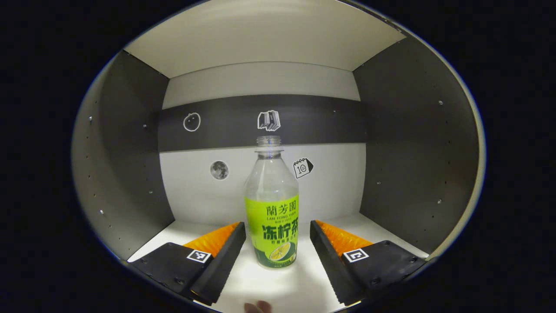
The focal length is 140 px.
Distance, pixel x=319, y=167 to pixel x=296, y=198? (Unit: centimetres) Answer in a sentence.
A string stretched from pixel x=319, y=167 to pixel x=296, y=198 would measure 16 cm.

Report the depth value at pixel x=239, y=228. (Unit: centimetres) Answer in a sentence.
The range from the camera to pixel x=239, y=228 is 14 cm.

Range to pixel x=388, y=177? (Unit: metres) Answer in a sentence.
The distance from the camera to pixel x=388, y=177 is 0.21 m.

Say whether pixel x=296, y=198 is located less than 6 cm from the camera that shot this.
No.

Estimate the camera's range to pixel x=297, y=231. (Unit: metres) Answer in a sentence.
Pixel x=297, y=231 sits 0.15 m from the camera.

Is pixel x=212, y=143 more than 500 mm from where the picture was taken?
No.

